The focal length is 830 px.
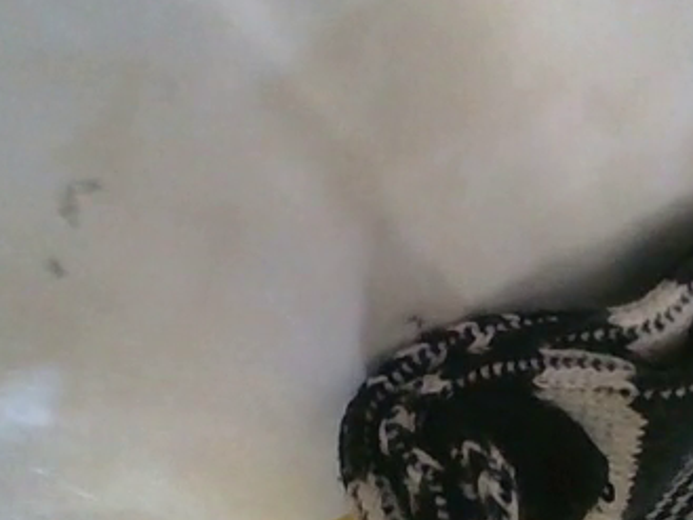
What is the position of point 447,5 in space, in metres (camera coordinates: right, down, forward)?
(0.008, -0.020, 0.065)

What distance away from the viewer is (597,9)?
0.07 m

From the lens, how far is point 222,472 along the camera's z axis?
8.6 centimetres

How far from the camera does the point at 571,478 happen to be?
0.09m

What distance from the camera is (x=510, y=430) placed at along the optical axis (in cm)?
8.4

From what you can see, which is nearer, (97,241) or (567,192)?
(97,241)

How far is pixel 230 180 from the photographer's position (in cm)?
6.6

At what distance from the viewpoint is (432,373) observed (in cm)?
8.3

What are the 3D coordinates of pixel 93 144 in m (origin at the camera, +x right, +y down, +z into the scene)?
(-0.017, -0.008, 0.060)

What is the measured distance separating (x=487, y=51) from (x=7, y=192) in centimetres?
3.9

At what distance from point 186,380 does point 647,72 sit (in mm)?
53

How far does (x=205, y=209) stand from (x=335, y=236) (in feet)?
0.04

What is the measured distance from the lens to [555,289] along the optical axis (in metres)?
0.09

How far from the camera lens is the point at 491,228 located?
3.23 inches

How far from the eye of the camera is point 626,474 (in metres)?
0.09

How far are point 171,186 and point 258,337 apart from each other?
1.9cm

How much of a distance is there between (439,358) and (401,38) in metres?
0.03

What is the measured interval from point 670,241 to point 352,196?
0.152 ft

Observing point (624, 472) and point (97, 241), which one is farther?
point (624, 472)

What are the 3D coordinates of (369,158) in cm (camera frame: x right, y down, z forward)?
(0.2, -0.9, 7.1)
